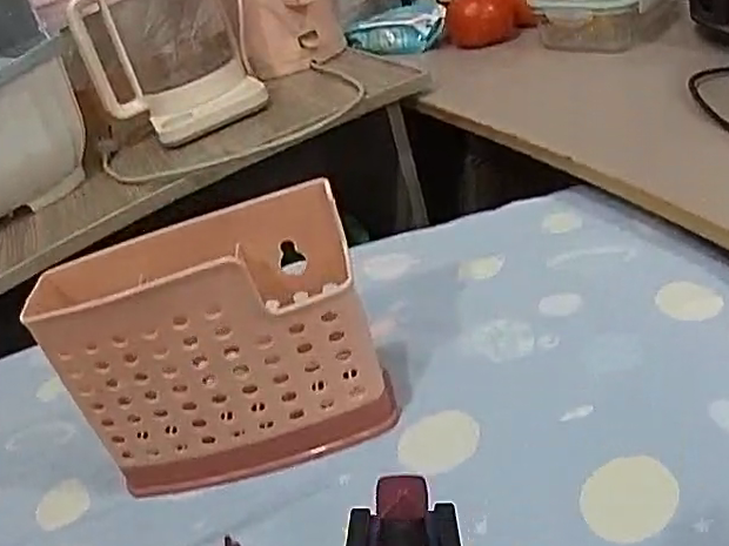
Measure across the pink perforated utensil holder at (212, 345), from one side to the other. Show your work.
True span ≈ 15.8 cm
Edges: (167, 229), (248, 474)
Apparent span = √((248 - 167)² + (474 - 229)²) = 258 px
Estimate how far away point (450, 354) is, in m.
0.491
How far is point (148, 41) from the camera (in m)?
0.776
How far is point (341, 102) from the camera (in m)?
0.771
